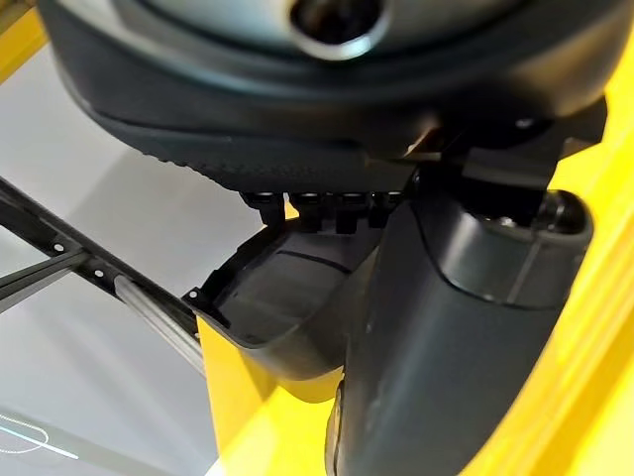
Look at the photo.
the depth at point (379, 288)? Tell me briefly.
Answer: About 71 mm from the camera.
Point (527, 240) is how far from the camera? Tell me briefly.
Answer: Looks like 48 mm.
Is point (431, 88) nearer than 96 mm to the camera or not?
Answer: Yes.
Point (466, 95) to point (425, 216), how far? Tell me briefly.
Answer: They're about 21 mm apart.
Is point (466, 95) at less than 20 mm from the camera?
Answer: No.
